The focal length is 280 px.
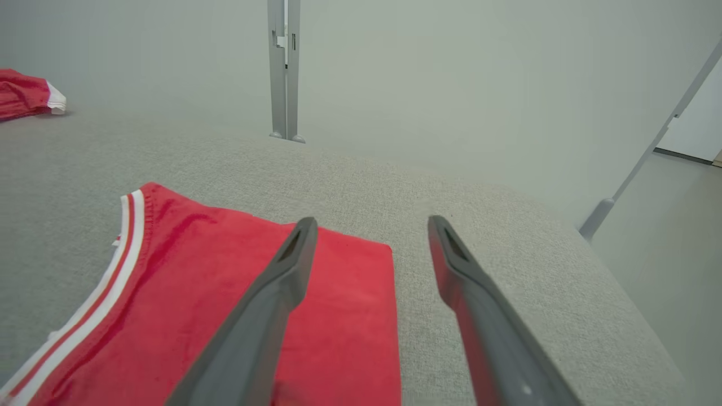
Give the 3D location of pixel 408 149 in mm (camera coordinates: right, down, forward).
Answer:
(137, -152, 793)

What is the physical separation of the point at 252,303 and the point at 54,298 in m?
0.24

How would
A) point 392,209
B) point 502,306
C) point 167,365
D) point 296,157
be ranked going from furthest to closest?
point 296,157 → point 392,209 → point 167,365 → point 502,306

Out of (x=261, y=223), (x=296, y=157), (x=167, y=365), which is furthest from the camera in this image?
(x=296, y=157)

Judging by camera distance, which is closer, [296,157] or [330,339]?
[330,339]

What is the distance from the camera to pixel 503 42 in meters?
0.62

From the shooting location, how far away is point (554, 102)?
672 millimetres

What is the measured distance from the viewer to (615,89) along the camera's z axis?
63.7 centimetres

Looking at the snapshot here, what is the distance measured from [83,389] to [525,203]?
501mm

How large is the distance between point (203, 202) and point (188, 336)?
0.528 feet

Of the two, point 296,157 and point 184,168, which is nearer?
point 184,168

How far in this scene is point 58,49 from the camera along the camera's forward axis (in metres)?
0.78

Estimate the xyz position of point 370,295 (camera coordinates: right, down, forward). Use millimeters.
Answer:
(8, 70, 214)

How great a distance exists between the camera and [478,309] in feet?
0.23

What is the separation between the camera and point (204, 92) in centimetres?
79.4

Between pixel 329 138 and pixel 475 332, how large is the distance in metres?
0.79

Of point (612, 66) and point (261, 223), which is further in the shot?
point (612, 66)

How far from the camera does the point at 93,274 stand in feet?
0.70

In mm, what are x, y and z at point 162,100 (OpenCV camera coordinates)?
(-595, -311, 825)

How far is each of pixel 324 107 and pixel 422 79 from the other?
0.876 feet

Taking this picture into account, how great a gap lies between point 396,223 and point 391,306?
0.393 ft

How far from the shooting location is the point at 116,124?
43.2 cm

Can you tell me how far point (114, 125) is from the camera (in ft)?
1.40
